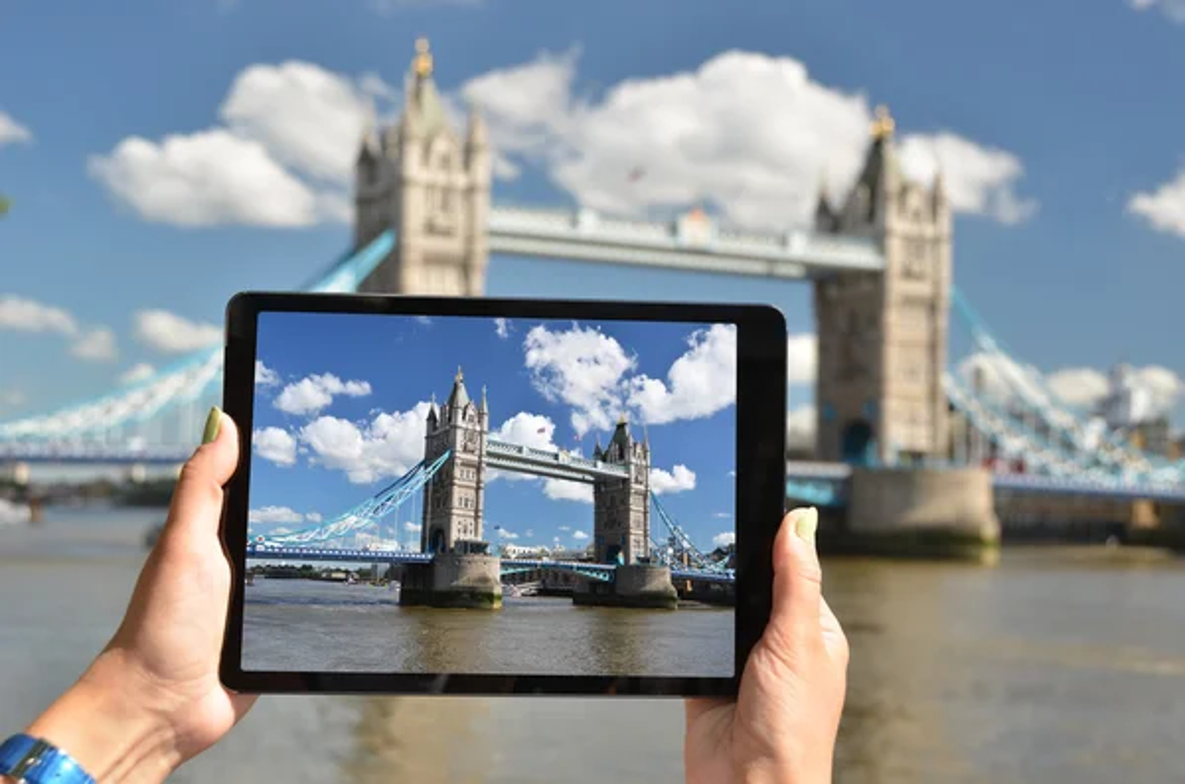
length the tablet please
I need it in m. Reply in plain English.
Around 0.240 m, longest side.
